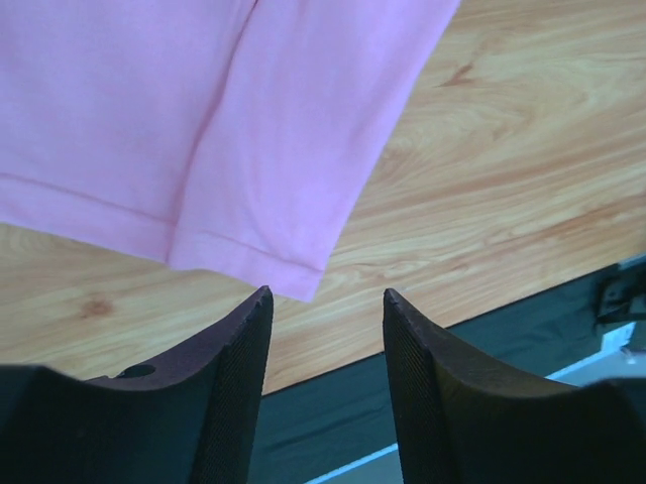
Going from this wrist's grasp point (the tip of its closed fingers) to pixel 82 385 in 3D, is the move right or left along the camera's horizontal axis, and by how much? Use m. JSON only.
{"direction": "left", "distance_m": 0.024}

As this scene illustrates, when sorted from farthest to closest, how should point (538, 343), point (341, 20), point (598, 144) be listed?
point (538, 343) → point (598, 144) → point (341, 20)

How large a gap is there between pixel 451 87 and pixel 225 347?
0.731 feet

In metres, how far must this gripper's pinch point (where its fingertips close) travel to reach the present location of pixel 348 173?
0.119

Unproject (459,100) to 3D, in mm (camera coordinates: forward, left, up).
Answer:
(252, -83, 93)

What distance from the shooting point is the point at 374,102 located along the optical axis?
23.4 cm

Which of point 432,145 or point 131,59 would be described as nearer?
point 131,59

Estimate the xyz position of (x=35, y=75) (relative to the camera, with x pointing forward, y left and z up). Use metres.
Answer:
(0.175, 0.132, 0.076)

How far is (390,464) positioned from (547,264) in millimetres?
248

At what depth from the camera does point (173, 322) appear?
25.1 cm

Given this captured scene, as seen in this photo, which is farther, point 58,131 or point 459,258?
point 459,258

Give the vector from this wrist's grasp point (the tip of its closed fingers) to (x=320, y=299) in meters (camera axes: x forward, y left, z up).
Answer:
(0.134, 0.006, -0.019)

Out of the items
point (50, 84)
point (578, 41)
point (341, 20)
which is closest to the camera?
point (50, 84)

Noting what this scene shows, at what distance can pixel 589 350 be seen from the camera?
42.8 cm

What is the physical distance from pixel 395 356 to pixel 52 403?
99 mm

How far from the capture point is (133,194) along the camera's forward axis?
211 millimetres

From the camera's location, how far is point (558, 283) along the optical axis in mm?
370

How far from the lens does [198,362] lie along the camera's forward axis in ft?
0.262

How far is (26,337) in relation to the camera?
224mm

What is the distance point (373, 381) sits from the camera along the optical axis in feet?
1.103

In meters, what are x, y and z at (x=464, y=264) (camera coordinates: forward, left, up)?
(0.317, -0.109, -0.016)

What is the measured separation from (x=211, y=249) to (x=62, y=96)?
106 mm

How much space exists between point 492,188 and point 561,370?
0.856ft

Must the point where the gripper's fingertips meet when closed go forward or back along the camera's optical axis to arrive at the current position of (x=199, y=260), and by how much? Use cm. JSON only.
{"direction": "forward", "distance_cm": 9.0}

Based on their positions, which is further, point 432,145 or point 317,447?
point 317,447

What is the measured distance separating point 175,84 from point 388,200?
14.5 centimetres

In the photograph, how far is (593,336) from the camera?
1.373 ft
